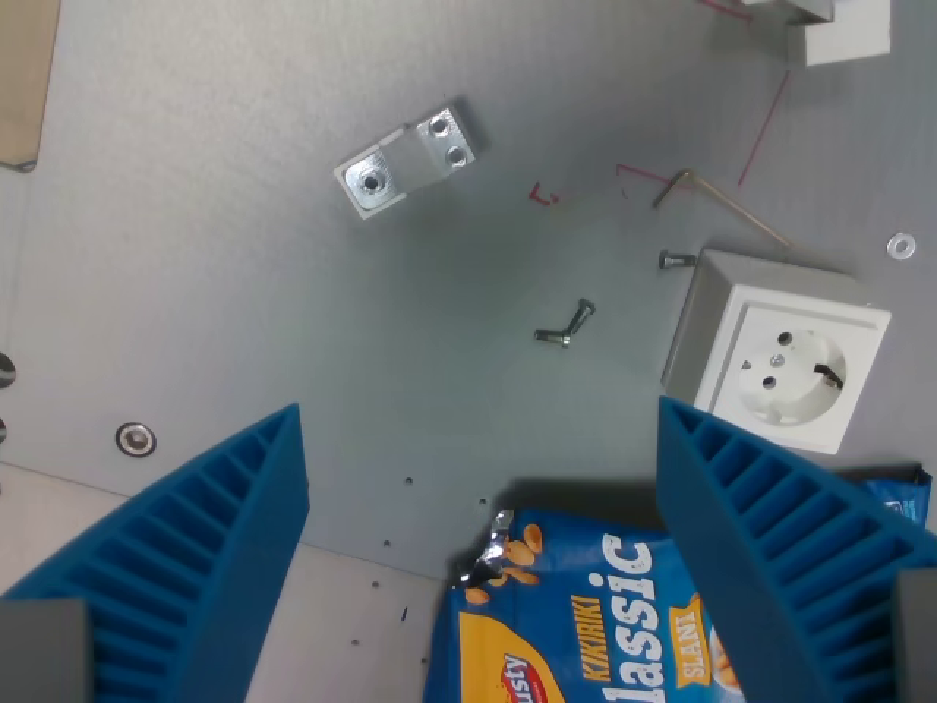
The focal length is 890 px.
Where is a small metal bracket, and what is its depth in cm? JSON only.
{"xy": [410, 160], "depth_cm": 33.7}
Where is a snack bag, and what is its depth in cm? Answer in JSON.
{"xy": [586, 617], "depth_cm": 40.2}
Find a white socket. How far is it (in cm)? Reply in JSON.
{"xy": [784, 359], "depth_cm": 35.1}
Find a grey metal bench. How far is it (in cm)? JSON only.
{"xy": [218, 218], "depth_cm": 36.1}
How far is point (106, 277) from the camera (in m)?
0.371
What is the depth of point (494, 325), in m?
0.382
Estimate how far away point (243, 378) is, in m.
0.391
